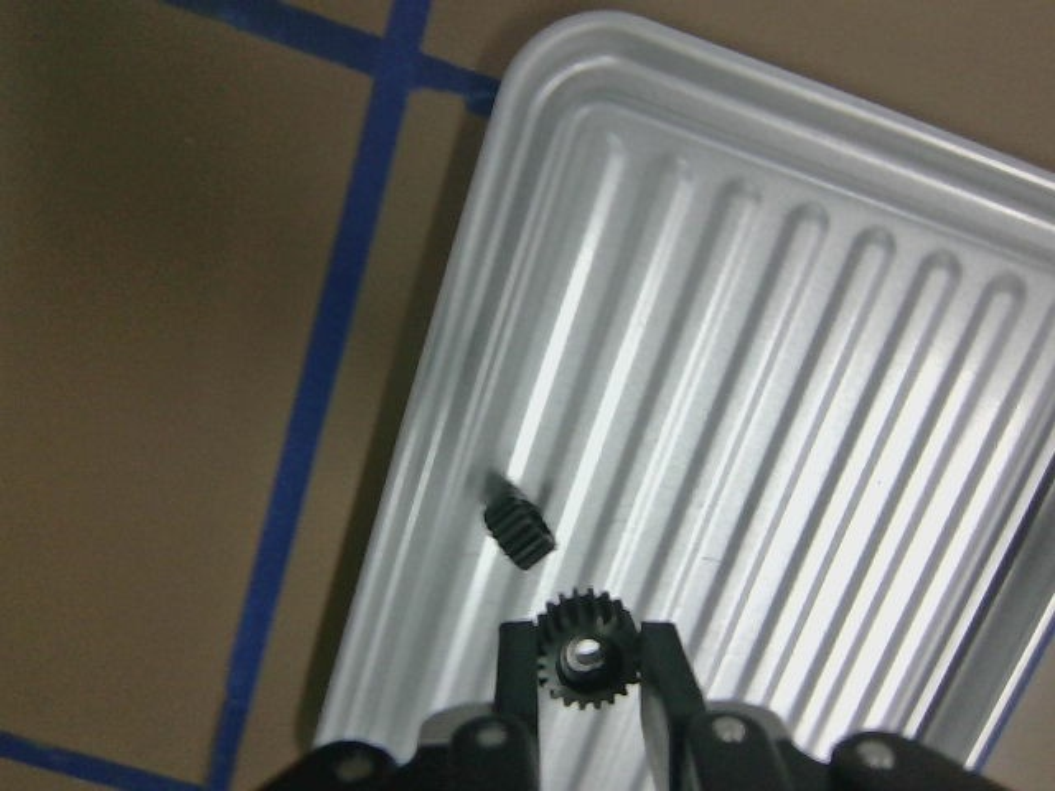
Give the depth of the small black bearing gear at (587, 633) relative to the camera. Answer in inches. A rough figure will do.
6 inches
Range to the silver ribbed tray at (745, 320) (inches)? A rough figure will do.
9 inches
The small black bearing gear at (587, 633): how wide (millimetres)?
19 millimetres
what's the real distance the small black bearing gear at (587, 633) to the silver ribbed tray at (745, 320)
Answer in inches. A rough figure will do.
4 inches
